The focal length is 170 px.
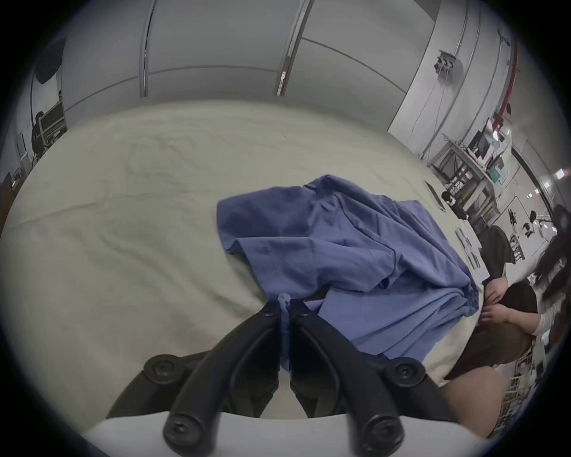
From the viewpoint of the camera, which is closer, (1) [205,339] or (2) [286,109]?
(1) [205,339]

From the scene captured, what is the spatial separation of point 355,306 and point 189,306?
15.5cm

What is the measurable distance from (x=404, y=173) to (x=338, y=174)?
0.34 m

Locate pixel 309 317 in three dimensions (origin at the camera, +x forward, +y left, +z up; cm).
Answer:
(8.3, -1.3, -4.8)

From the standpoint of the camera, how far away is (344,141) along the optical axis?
0.43 meters

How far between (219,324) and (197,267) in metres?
0.06

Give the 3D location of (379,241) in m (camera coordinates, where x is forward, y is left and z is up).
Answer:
(0.185, -0.114, -0.015)

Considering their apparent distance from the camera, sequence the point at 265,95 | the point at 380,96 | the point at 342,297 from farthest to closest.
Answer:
the point at 380,96 > the point at 265,95 > the point at 342,297

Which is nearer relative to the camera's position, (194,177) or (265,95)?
(194,177)

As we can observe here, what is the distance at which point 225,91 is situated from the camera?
0.56 m

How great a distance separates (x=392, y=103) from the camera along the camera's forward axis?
113.2cm

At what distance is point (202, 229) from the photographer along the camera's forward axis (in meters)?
0.17

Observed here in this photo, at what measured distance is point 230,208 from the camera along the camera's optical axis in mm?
168

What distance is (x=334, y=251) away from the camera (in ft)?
0.50

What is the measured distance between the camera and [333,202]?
0.22 m

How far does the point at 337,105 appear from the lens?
1.13 metres

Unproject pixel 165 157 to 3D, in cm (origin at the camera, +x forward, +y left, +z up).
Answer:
(21.4, 19.6, 11.7)

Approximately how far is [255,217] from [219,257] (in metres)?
0.05

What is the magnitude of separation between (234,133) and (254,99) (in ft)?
1.22

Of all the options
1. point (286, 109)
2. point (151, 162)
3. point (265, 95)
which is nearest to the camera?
point (151, 162)

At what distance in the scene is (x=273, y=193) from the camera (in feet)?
0.60

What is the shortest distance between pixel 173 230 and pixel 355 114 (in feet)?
5.47

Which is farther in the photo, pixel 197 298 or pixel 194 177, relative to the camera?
pixel 194 177
